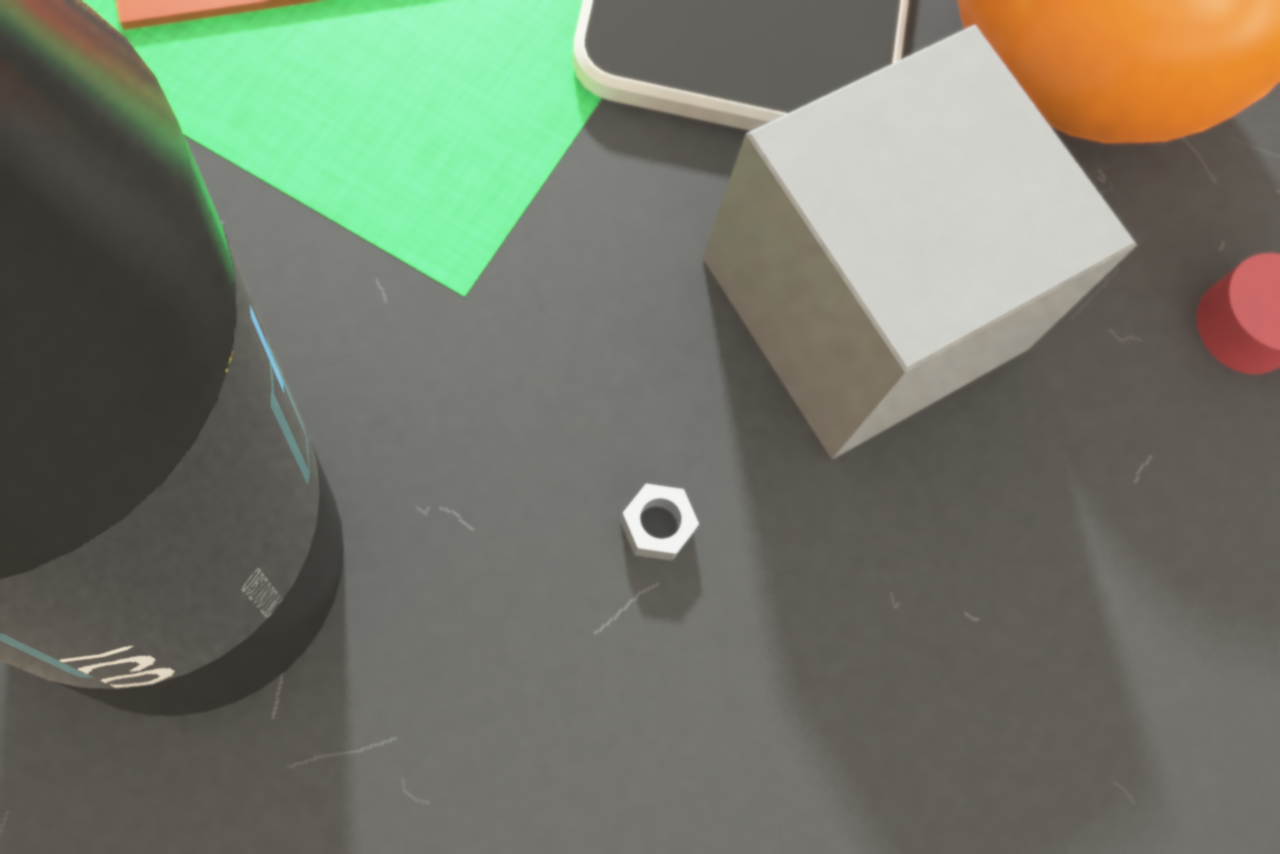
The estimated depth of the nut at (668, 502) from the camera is 259 mm.
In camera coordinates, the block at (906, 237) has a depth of 230 mm.
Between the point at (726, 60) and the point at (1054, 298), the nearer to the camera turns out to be the point at (1054, 298).
